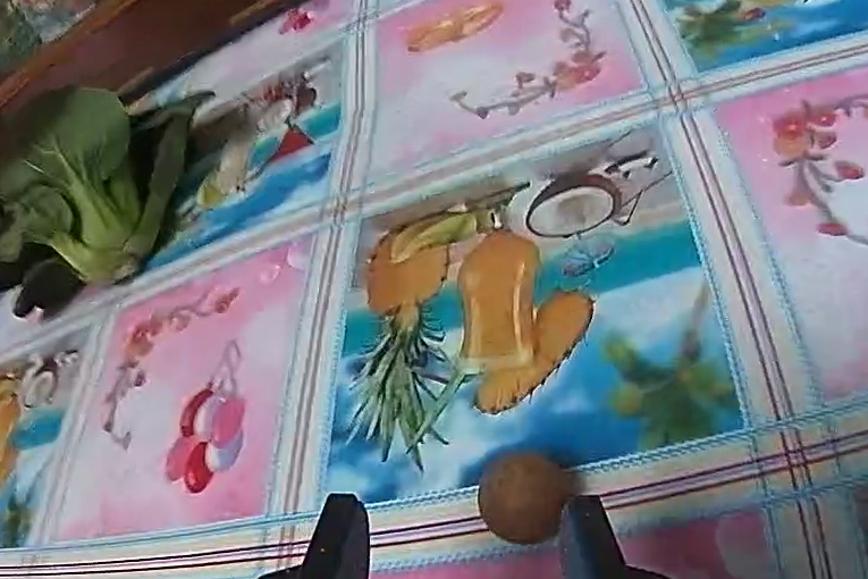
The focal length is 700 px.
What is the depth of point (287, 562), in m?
0.198
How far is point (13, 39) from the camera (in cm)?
112.3
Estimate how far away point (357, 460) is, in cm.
21.0
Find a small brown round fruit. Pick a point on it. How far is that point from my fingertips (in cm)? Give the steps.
Where the fingertips would meet: at (468, 525), depth ≈ 12.9 cm
Small brown round fruit: at (524, 489), depth ≈ 15.8 cm
Forward = object depth - fingertip depth = 15.8 - 12.9 = 2.9 cm
Right of the fingertips ≈ 1.3 cm
Down from the fingertips ≈ 0.0 cm
Total distance = √(forward² + right² + down²) = √(2.9² + 1.3² + 0.0²) = 3.2 cm
